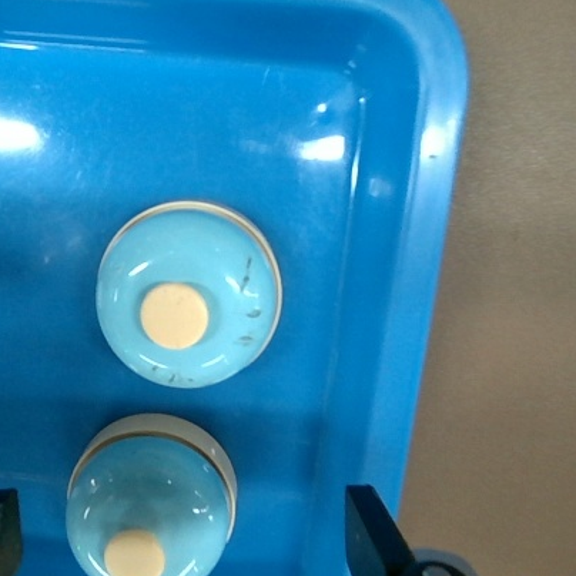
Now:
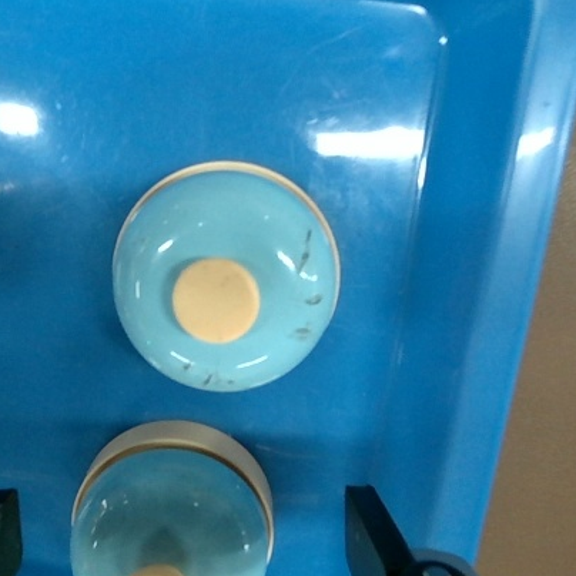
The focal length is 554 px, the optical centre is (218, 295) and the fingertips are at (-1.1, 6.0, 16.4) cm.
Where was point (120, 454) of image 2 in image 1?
[106, 441]
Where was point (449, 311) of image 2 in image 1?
[368, 321]
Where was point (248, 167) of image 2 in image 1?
[206, 206]
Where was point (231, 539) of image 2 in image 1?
[197, 509]
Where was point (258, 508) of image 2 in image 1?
[220, 482]
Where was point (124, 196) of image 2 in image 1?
[106, 228]
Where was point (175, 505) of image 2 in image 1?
[150, 482]
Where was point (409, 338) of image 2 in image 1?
[342, 341]
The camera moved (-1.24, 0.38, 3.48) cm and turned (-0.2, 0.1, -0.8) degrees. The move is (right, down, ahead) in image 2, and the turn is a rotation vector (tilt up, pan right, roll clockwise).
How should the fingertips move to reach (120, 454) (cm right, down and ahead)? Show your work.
In image 1: (106, 441)
Lens distortion: small
With the camera's turn undone = (106, 441) rotated by (0.2, -0.1, 0.8) degrees = (103, 437)
Shift in x = 103 - 120 = -17 px
Pixels from centre = 103 - 218 = -115 px
Depth = (focal length * move right - pixels from centre * move ahead) / shift = (554 * (-1.24) - (-115) * 3.48) / (-17) = (-686.96 - (-400.2)) / (-17) = -286.76 / (-17) = 16.9 cm
Right of the camera = (x - centre x) * depth / focal length = (120 - 218) * 16.9 / 554 = -3.0 cm
Down from the camera = (y - centre y) * depth / focal length = (454 - 295) * 16.9 / 554 = 4.9 cm
From the fingertips = (right, down, depth) - fingertips = (-3.0, 4.9, 16.9) - (-1.1, 6.0, 16.4) = (-1.9, -1.1, 0.5) cm
Is that point where the fingertips would close? maybe
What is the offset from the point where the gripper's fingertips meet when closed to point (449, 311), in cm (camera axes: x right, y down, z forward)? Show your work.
In image 1: (368, 321)
Lens distortion: small
With the camera's turn undone = (368, 321) rotated by (0.2, -0.1, 0.8) degrees = (367, 321)
Shift in x = 367 - 449 = -82 px
Pixels from centre = 367 - 218 = 149 px
Depth = (focal length * move right - pixels from centre * move ahead) / shift = (554 * (-1.24) - 149 * 3.48) / (-82) = (-686.96 - 518.52) / (-82) = -1205.48 / (-82) = 14.7 cm
Right of the camera = (x - centre x) * depth / focal length = (449 - 218) * 14.7 / 554 = 6.1 cm
Down from the camera = (y - centre y) * depth / focal length = (311 - 295) * 14.7 / 554 = 0.4 cm
From the fingertips = (right, down, depth) - fingertips = (6.1, 0.4, 14.7) - (-1.1, 6.0, 16.4) = (7.2, -5.6, -1.7) cm
Is that point where the fingertips would close? no
